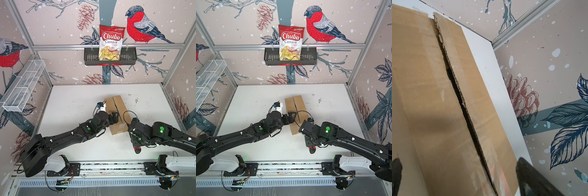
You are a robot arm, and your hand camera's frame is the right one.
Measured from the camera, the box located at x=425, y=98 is 10.7 centimeters away.
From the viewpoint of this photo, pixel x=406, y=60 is 10.3 centimeters away.
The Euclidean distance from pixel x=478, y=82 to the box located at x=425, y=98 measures 9.0 centimeters.
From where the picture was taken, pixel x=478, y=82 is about 18.4 centimeters away.
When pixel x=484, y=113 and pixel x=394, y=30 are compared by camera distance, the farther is pixel x=484, y=113.
